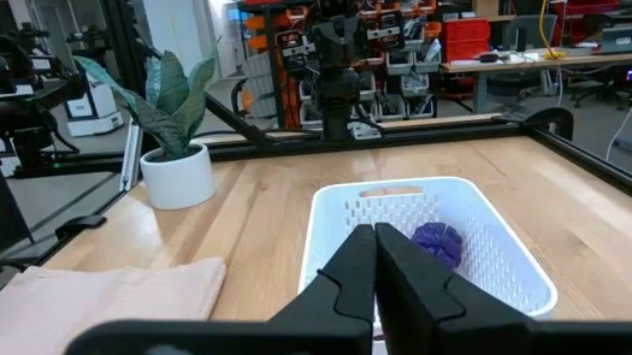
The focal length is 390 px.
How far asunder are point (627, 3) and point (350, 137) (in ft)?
13.155

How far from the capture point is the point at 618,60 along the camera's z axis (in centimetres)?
201.9

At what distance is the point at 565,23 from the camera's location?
3.236 m

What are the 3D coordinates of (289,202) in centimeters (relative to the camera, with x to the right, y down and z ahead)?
(-3.7, 3.6, 56.2)

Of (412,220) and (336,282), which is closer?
(336,282)

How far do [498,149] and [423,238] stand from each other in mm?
395

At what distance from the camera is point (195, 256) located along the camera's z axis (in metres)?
0.454

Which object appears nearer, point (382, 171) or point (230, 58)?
point (382, 171)

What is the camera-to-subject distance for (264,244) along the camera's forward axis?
459 mm

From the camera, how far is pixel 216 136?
2.888ft

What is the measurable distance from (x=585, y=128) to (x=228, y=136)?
330.5cm

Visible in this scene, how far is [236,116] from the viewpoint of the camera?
74.5cm

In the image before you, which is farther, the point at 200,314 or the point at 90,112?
the point at 90,112

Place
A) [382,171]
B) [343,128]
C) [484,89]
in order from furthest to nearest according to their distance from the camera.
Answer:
1. [484,89]
2. [343,128]
3. [382,171]

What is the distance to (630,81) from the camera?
11.190 feet

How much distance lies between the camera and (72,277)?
16.74 inches

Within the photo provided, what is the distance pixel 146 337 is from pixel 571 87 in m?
4.436

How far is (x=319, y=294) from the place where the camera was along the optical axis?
0.066 m

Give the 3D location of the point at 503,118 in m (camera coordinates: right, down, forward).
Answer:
(0.383, -0.120, 0.772)

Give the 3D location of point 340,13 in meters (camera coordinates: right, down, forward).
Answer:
(0.036, -0.243, 0.571)

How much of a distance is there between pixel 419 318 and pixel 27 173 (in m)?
0.940

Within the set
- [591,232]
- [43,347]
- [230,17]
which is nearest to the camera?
[43,347]

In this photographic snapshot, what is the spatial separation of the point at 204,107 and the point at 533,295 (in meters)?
0.490
